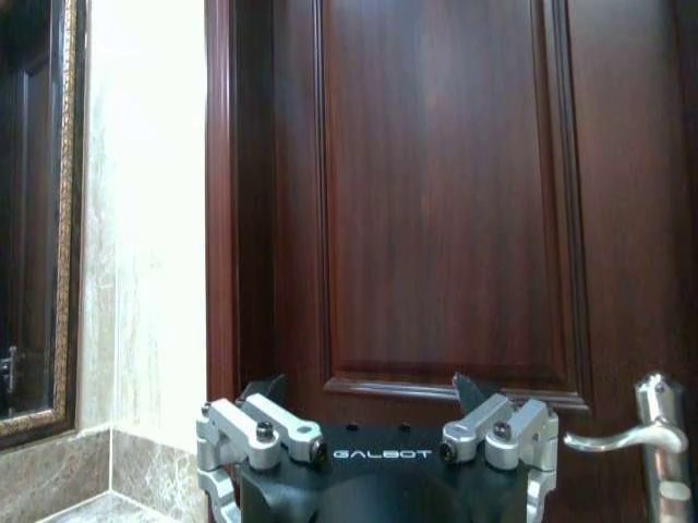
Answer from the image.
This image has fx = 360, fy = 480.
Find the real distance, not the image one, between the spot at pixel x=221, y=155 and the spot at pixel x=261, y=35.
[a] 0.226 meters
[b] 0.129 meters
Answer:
[a]
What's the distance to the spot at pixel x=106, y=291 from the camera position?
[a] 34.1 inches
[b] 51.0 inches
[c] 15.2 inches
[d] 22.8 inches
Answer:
[a]
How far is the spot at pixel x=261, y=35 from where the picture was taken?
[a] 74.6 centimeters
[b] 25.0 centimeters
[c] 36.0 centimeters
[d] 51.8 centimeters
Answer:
[a]
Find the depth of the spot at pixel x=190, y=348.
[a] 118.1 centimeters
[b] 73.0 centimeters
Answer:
[b]
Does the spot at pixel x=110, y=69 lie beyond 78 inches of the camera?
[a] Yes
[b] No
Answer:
[b]
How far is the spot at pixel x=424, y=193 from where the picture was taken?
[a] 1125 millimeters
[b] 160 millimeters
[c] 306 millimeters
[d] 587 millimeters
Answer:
[d]
